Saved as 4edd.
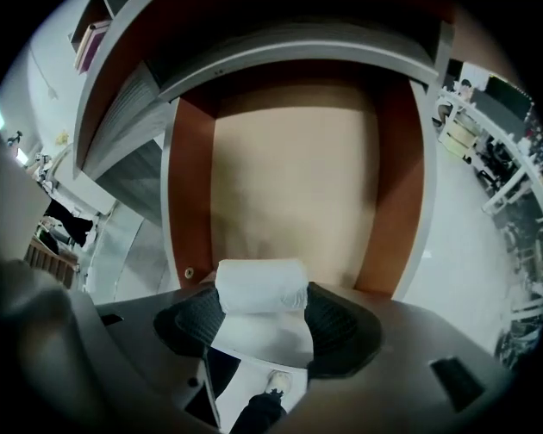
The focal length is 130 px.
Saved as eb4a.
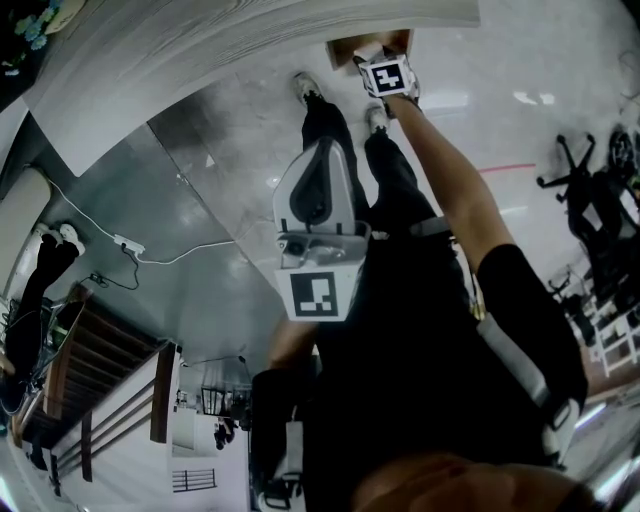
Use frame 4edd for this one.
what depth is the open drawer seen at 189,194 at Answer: 10.5cm
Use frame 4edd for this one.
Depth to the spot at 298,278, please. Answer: 8.1cm
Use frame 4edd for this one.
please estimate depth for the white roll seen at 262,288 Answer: 7.7cm
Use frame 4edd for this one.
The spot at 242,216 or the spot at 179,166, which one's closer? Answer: the spot at 179,166
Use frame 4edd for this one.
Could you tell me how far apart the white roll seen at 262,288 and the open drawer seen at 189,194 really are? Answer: 9.9cm
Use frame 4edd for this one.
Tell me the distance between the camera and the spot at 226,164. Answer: 12.8cm
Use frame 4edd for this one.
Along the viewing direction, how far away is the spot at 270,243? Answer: 13.1cm
